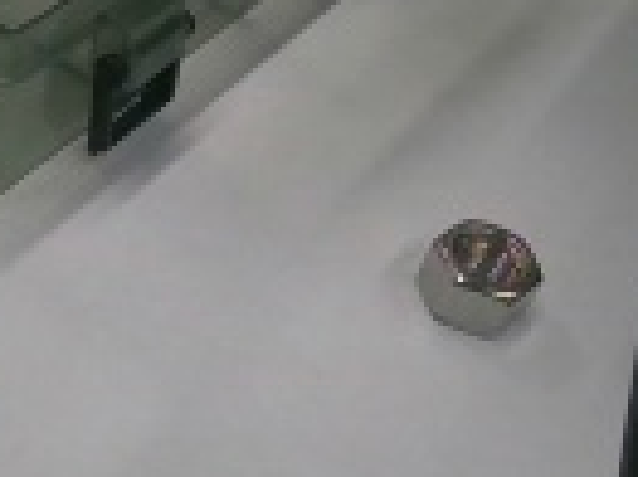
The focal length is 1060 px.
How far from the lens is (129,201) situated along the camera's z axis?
222mm

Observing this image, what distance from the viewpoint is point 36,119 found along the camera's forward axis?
208mm

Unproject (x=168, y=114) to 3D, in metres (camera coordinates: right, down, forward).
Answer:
(-0.035, -0.028, 0.245)

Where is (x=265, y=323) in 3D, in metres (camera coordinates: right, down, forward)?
(-0.011, 0.017, 0.208)

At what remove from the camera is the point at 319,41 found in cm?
28.0

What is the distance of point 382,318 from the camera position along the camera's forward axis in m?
0.217

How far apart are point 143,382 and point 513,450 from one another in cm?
7.0

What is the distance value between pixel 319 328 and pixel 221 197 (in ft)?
0.129

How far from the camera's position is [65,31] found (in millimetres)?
195

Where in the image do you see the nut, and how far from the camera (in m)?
(479,275), 0.215 m

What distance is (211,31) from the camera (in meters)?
0.265

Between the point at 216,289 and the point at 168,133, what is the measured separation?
4.7 centimetres

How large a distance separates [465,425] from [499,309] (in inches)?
0.99

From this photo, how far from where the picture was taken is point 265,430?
0.190 meters

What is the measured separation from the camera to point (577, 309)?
9.22 inches
